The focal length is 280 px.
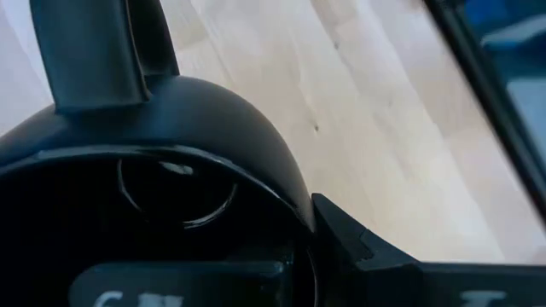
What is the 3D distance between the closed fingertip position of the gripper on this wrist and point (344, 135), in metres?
0.15

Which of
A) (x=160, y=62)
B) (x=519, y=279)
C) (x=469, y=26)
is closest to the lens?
(x=519, y=279)

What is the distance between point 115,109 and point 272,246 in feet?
0.17

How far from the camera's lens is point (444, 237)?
24.7 centimetres

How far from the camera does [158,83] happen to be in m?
0.09

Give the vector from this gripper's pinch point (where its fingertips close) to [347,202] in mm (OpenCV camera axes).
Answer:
(54, 22, 134)

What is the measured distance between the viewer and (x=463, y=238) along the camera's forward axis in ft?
0.81

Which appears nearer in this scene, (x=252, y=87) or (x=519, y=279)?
(x=519, y=279)

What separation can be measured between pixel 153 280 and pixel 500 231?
1.033 ft

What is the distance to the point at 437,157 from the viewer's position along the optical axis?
252mm

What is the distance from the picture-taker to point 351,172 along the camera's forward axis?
9.67 inches

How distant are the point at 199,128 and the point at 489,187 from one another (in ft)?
0.95

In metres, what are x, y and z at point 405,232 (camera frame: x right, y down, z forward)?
(0.116, 0.068, 0.245)

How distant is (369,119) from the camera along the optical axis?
0.25 m

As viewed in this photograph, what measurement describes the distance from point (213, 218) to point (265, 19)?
0.19m

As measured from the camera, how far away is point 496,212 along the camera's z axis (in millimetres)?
252

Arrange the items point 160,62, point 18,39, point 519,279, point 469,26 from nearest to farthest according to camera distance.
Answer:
point 519,279, point 160,62, point 18,39, point 469,26

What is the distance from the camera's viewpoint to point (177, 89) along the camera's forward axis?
8.4 cm

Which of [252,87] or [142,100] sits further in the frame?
[252,87]

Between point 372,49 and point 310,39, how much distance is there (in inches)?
2.32

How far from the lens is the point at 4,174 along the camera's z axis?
0.05 metres

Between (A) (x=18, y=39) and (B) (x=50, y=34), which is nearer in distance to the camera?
(B) (x=50, y=34)

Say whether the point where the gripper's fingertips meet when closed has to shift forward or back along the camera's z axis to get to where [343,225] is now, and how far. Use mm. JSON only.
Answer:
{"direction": "back", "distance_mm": 32}

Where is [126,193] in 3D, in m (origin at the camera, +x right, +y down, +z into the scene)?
(-0.074, 0.018, 0.136)

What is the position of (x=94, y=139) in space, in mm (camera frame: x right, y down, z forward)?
(-37, -4, 57)

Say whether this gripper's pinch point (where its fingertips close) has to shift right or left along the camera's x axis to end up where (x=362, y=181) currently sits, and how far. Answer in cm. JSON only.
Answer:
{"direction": "right", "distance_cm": 6.7}

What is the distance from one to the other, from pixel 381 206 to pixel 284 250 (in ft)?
0.67
